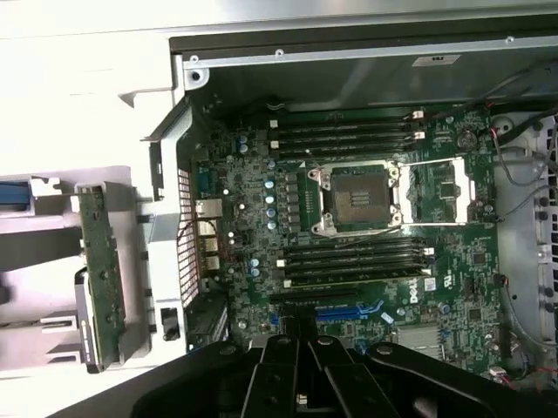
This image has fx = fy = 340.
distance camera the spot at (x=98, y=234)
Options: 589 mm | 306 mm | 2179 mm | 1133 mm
306 mm

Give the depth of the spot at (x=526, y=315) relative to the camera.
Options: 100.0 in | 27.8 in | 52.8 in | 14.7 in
14.7 in

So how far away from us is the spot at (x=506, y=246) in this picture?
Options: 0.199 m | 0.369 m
0.369 m

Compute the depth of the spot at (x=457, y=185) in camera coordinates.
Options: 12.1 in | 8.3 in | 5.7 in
12.1 in

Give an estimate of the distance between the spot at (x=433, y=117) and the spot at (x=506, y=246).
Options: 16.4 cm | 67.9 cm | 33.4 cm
16.4 cm

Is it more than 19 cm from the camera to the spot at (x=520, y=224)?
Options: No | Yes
Yes

